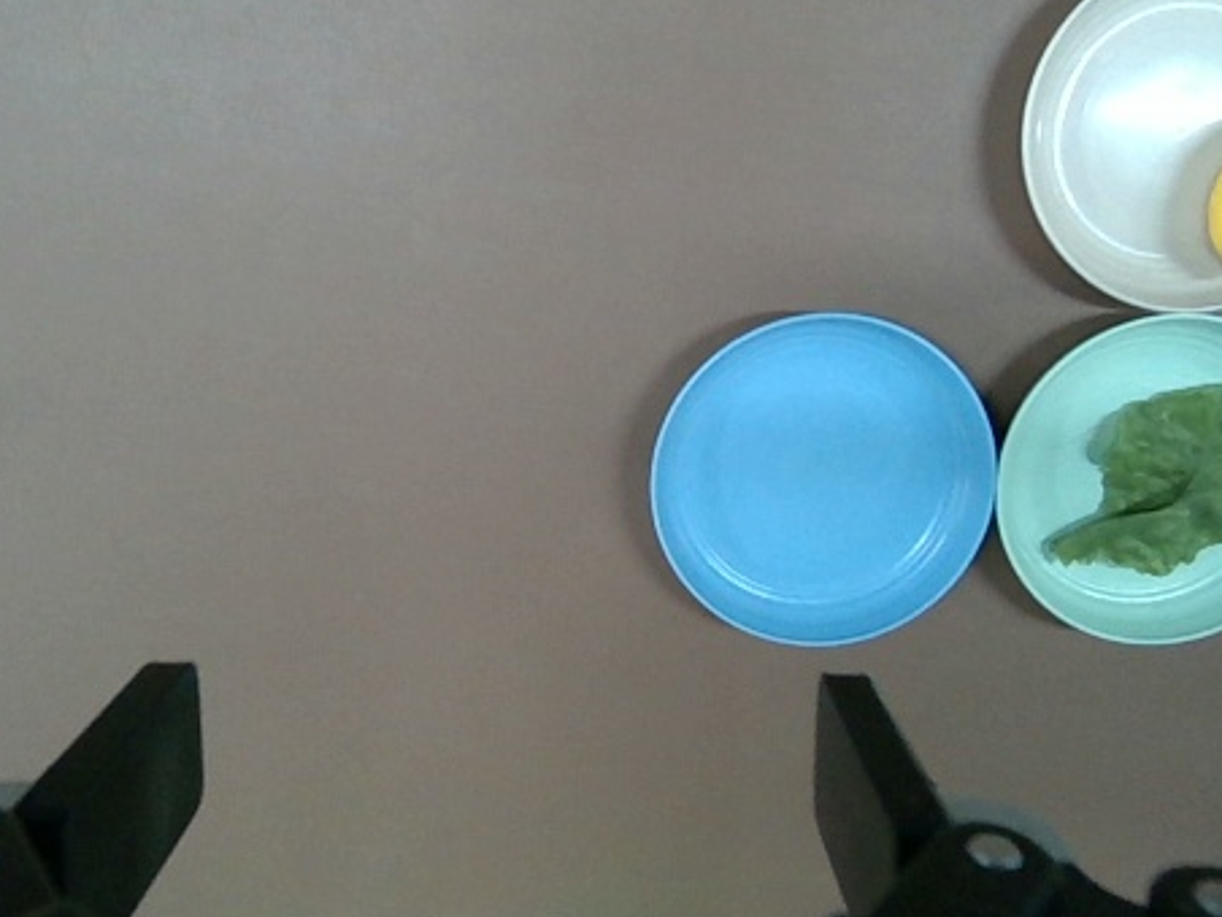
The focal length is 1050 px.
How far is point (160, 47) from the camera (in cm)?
57.7
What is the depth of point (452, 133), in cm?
58.5
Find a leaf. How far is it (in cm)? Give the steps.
Location: (1201, 472)
Endpoints: (1129, 403), (1193, 559)
Apparent span = sqrt((1193 - 1129)^2 + (559 - 403)^2) = 169 px
Physical span ≈ 9.9 cm
Distance = focal length * physical span / apparent span = 1050 * 9.9 / 169 = 61.5 cm
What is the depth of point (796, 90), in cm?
58.2
